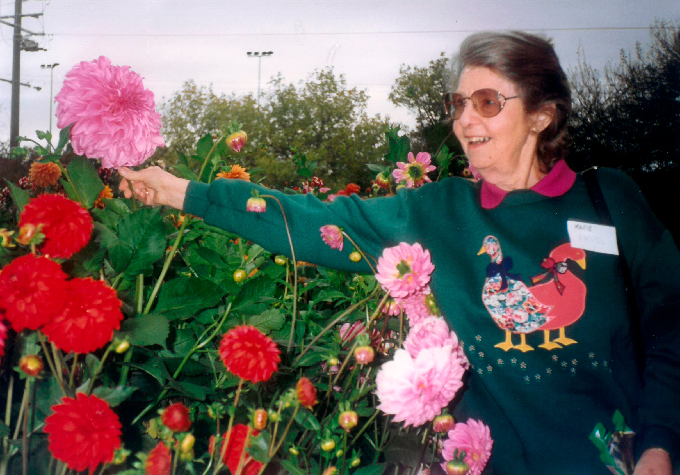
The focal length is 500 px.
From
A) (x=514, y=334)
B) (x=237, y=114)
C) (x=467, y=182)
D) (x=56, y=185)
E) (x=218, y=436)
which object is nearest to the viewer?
(x=218, y=436)

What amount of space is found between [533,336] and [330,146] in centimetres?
539

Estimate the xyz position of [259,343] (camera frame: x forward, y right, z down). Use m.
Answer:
(0.53, -0.08, 0.11)

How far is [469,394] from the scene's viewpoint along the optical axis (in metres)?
0.88

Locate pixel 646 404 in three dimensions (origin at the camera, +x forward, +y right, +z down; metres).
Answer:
(0.81, 0.49, 0.27)

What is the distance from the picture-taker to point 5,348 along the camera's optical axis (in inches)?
22.3

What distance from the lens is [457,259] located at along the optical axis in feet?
2.83

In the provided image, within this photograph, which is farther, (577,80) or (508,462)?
(577,80)

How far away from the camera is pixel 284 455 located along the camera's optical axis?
634 millimetres

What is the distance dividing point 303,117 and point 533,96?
206 inches

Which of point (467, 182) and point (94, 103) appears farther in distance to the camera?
point (467, 182)

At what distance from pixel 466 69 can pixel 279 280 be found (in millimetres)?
511

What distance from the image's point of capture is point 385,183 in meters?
1.37

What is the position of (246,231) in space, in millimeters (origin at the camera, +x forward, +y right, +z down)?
(818, -151, -10)

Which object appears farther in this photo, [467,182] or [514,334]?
[467,182]

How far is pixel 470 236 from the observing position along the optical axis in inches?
34.2

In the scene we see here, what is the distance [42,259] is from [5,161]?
5.85 ft

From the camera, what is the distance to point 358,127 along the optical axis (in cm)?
505

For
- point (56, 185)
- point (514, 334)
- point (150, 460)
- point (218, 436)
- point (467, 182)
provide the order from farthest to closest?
point (56, 185) → point (467, 182) → point (514, 334) → point (218, 436) → point (150, 460)

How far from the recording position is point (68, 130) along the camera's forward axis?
2.12ft

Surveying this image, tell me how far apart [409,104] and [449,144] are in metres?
0.41

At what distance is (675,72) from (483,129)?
2.82ft

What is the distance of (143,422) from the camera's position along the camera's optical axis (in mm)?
698
